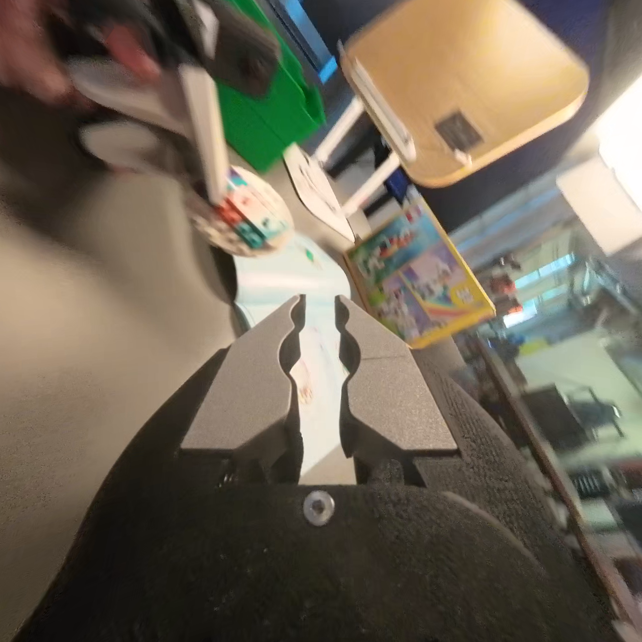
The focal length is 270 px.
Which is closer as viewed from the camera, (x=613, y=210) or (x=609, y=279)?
(x=613, y=210)

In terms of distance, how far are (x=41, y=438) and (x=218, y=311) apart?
10.7 centimetres

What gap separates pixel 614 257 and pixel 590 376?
19.715 feet

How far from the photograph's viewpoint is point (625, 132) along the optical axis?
16.74 inches

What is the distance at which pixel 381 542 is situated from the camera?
46 mm

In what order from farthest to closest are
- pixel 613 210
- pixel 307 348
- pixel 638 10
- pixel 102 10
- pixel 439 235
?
pixel 638 10
pixel 613 210
pixel 439 235
pixel 307 348
pixel 102 10

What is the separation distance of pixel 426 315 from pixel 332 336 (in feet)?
0.470

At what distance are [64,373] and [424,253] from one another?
371 millimetres

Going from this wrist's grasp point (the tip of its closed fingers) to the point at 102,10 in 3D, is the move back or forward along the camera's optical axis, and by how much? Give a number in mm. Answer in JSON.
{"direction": "back", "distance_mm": 35}

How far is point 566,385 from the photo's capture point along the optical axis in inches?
190.34

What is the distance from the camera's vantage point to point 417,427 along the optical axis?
0.226 ft

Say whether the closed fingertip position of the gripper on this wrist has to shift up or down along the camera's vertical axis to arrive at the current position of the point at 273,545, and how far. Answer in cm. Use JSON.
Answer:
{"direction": "down", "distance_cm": 5.1}

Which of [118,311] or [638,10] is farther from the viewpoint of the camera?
[638,10]

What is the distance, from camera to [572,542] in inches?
69.65

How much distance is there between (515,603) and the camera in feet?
0.130

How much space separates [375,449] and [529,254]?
630.4 centimetres

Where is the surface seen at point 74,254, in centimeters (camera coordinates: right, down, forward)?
(-12.3, -3.3, 13.4)

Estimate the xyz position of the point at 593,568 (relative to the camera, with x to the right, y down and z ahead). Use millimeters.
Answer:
(1529, 1389, 1511)

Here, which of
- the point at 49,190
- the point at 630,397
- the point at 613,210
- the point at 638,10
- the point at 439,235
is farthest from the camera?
the point at 630,397

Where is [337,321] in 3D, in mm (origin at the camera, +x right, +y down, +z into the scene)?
(8, 0, 128)

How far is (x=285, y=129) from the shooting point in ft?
1.023

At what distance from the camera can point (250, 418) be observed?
71mm

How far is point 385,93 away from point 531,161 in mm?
1851

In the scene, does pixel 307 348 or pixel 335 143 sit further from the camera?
pixel 335 143

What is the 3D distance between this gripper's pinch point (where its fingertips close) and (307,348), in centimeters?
9.3

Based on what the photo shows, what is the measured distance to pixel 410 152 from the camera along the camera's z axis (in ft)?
1.289

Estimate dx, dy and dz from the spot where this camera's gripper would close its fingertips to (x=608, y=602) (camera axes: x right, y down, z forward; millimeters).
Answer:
(1450, 1434, 1207)
